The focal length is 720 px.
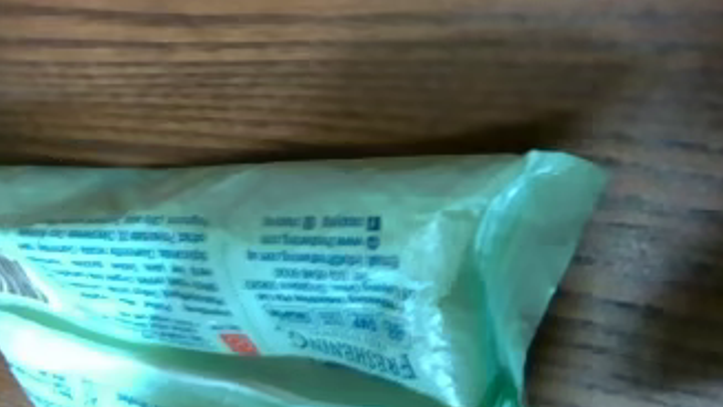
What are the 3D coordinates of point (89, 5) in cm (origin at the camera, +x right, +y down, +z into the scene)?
(-4.4, -3.2, 11.6)

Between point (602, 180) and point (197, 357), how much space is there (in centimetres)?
6.5

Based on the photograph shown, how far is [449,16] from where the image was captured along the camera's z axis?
9.2cm

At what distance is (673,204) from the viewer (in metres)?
0.091

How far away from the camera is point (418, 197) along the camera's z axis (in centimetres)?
8.4

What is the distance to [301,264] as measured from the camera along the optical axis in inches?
3.54

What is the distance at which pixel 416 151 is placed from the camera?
103 millimetres

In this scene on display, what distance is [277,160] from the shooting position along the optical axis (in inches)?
4.49

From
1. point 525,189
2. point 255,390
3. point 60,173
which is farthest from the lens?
point 60,173

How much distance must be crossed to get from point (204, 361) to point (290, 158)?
1.36 inches

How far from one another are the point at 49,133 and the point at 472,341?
93 millimetres

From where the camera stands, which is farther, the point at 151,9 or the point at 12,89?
the point at 12,89

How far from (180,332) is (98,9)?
2.12 inches

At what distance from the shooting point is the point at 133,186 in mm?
115

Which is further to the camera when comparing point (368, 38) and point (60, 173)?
point (60, 173)

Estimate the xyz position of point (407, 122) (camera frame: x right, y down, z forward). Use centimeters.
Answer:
(0.6, -1.1, 10.1)

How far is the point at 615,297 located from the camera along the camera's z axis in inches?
3.94

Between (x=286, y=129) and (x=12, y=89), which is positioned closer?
(x=286, y=129)

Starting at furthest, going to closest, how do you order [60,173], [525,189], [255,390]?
[60,173], [255,390], [525,189]

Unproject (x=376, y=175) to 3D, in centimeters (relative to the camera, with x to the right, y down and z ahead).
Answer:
(0.2, -0.3, 9.0)

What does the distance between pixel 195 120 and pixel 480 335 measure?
0.059 metres

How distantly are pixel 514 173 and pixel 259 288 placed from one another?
3.6cm

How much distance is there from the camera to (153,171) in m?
0.121
